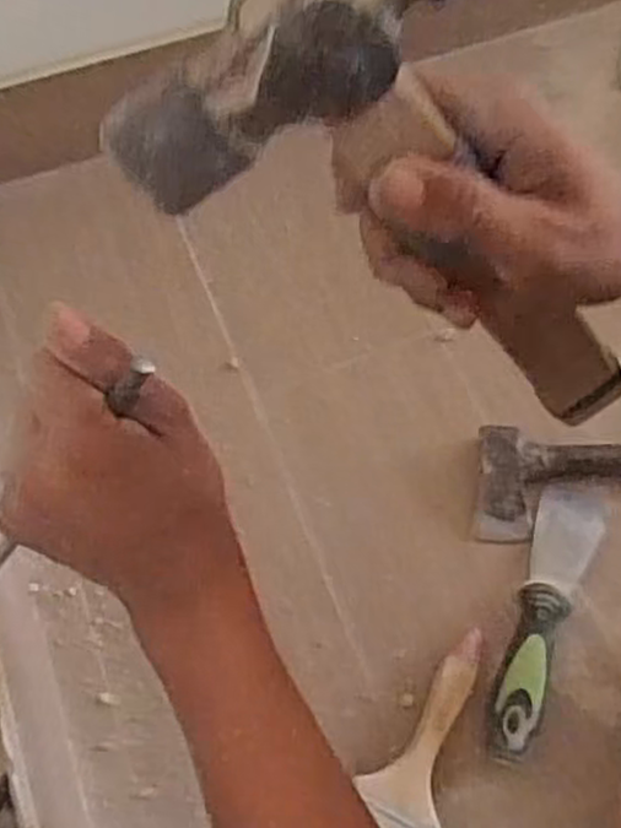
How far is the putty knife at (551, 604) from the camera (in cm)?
57.2
